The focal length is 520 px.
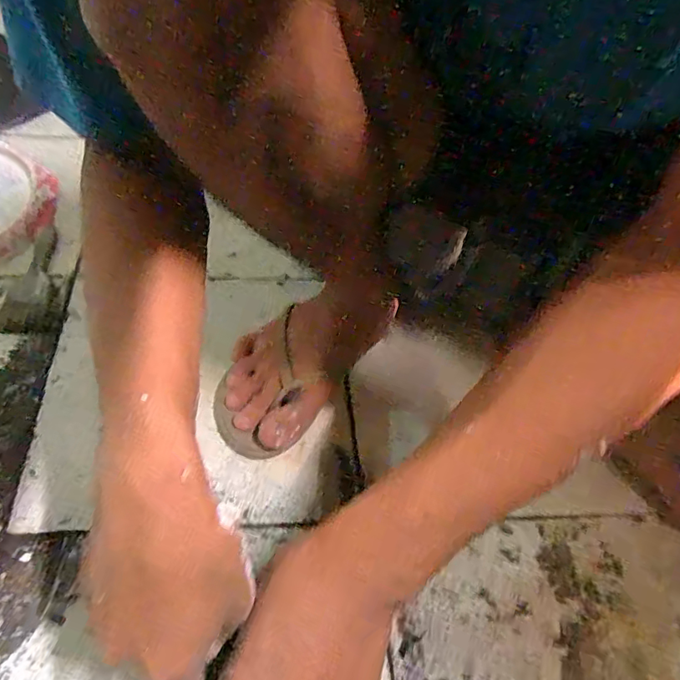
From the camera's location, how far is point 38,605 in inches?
14.70

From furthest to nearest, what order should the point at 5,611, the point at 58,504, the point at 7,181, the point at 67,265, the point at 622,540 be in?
1. the point at 7,181
2. the point at 67,265
3. the point at 622,540
4. the point at 58,504
5. the point at 5,611

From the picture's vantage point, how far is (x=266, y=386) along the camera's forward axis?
1.632 feet

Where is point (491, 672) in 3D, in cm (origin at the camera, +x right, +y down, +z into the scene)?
(11.1, 25.0, 39.9)

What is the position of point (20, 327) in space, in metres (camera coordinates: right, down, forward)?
(-0.341, -0.013, 0.527)

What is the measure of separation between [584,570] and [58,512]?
0.448 m

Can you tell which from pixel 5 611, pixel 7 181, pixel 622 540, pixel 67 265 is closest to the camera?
pixel 5 611

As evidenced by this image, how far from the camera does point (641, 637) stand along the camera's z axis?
1.418 ft

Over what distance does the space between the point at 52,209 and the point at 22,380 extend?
0.257 meters

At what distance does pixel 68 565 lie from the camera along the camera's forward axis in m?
0.395

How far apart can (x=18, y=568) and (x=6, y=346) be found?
23.2 centimetres

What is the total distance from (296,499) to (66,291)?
1.146 ft

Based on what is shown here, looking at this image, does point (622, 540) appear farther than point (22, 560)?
Yes

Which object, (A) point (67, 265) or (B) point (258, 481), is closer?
(B) point (258, 481)

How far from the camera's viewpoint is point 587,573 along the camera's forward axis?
1.505 feet

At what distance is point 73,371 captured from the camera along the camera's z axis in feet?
1.653

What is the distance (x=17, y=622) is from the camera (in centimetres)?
36.5

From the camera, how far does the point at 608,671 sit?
0.413m

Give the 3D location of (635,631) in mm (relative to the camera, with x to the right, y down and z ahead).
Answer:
(232, 233, 434)

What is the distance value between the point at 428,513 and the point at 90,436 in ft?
1.093

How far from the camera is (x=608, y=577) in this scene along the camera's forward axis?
1.501 ft

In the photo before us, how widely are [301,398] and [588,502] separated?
0.274 meters
